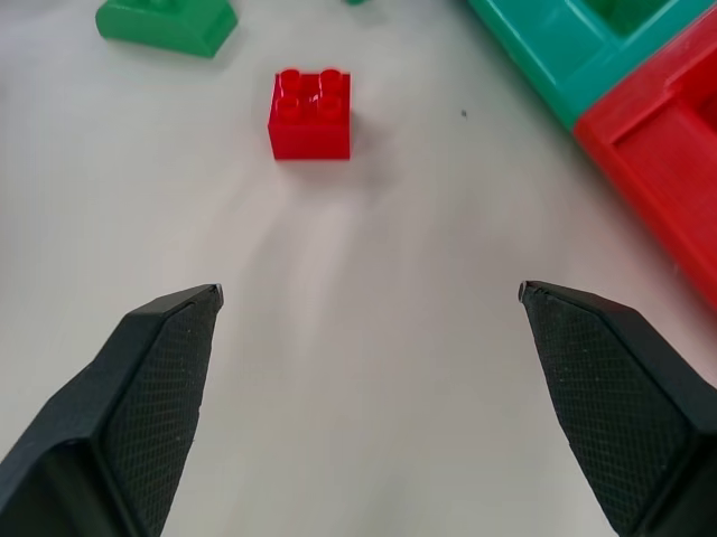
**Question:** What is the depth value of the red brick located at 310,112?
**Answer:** 183 millimetres.

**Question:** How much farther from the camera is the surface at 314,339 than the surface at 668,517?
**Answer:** 94 millimetres.

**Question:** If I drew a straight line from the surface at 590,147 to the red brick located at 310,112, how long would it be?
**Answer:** 109 millimetres.

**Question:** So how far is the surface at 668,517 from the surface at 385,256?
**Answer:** 121 millimetres.

